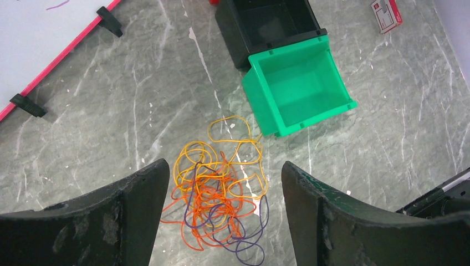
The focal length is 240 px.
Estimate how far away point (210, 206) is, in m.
0.354
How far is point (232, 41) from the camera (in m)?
0.370
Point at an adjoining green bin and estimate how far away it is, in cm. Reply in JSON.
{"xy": [297, 94], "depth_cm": 42.8}
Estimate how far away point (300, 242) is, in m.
0.107
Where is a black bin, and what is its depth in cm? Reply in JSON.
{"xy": [263, 25], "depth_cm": 43.0}
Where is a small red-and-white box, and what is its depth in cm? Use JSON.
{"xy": [387, 15], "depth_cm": 49.0}
